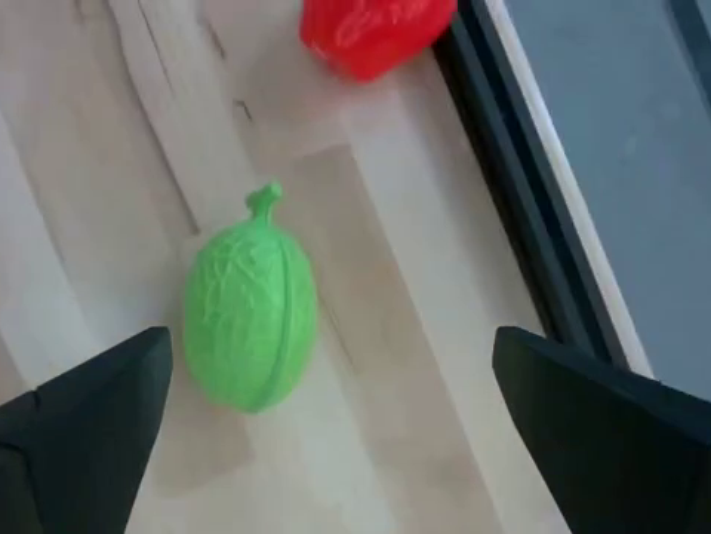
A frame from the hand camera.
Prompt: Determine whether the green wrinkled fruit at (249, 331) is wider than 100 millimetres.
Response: no

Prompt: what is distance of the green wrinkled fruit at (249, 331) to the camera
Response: 16.2 centimetres

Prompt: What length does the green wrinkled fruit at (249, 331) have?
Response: 7.9 centimetres

